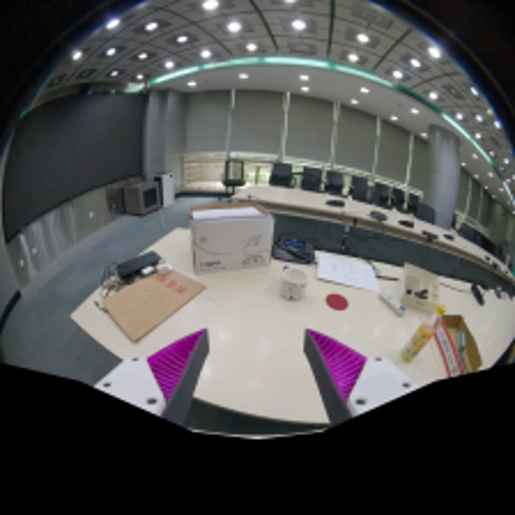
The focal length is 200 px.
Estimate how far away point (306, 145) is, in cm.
463.8
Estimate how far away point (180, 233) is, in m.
1.132
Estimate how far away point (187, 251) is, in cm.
94.3
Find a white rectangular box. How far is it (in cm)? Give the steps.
Location: (231, 237)
Endpoints: (191, 239), (272, 239)
Apparent span = 272 - 191 = 81 px
Real span ~ 31.3 cm
Distance from the camera = focal length * real span / apparent span = 200 * 31.3 / 81 = 77.3 cm
